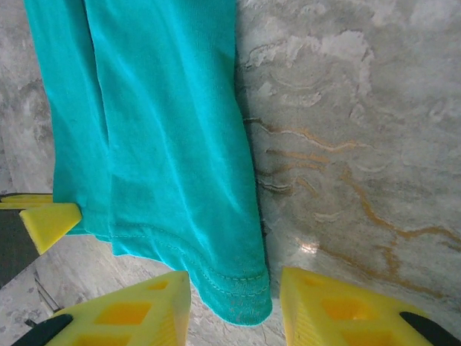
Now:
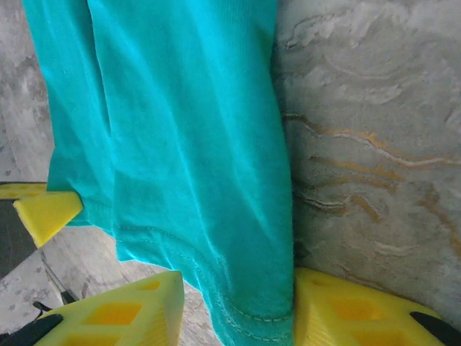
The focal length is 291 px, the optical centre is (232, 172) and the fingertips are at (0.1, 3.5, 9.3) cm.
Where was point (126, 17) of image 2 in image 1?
[123, 46]
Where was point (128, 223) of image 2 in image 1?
[123, 220]
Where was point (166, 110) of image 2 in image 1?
[155, 120]
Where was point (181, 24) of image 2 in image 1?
[167, 51]
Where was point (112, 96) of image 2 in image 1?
[110, 110]
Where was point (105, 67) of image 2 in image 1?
[105, 86]
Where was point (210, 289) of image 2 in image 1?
[196, 268]
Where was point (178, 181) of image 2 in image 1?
[165, 181]
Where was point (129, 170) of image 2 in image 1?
[124, 174]
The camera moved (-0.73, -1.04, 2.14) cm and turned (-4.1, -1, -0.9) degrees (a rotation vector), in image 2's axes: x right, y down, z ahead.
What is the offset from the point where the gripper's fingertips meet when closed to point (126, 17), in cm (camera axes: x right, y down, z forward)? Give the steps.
Same point in image 1: (123, 46)
Lens distortion: small
Without the rotation = (123, 46) rotated by (4.1, 1, 0.9) degrees = (127, 20)
Parallax in y = 20 - 17 = 3 px, too small to triangulate
Estimated depth ≈ 10.6 cm
Right of the camera = (x - centre x) × depth / focal length = (126 - 232) × 10.6 / 291 = -3.9 cm
Down from the camera = (y - centre y) × depth / focal length = (17 - 172) × 10.6 / 291 = -5.6 cm
Offset = (right, down, depth) - fingertips = (-3.9, -5.6, 10.6) - (0.1, 3.5, 9.3) = (-4.0, -9.1, 1.3) cm
Between the fingers? no
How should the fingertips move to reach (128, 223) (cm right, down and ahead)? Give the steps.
Same point in image 1: (123, 220)
Lens distortion: small
Without the rotation = (123, 220) rotated by (4.1, 1, 0.9) degrees = (129, 197)
Parallax in y = 197 - 223 = -26 px
Pixels from centre = 197 - 172 = 25 px
Depth = (focal length × move down - pixels from centre × move ahead) / parallax = (291 × (-1.04) - 25 × 2.14) / (-26) = (-302.64 - 53.5) / (-26) = -356.14 / (-26) = 13.7 cm
Right of the camera = (x - centre x) × depth / focal length = (128 - 232) × 13.7 / 291 = -4.9 cm
Down from the camera = (y - centre y) × depth / focal length = (223 - 172) × 13.7 / 291 = 2.4 cm
Offset = (right, down, depth) - fingertips = (-4.9, 2.4, 13.7) - (0.1, 3.5, 9.3) = (-5.0, -1.1, 4.4) cm
Between the fingers? no
